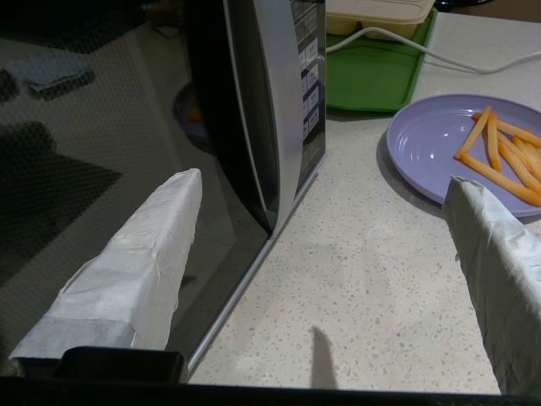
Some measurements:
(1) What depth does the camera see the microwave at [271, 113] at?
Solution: 7.8 inches.
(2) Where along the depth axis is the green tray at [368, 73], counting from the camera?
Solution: 20.8 inches.
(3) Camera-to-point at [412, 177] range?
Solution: 13.5 inches.
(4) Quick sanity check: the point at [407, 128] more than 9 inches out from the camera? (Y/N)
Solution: Y.
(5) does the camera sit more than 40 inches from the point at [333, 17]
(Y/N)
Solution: N.
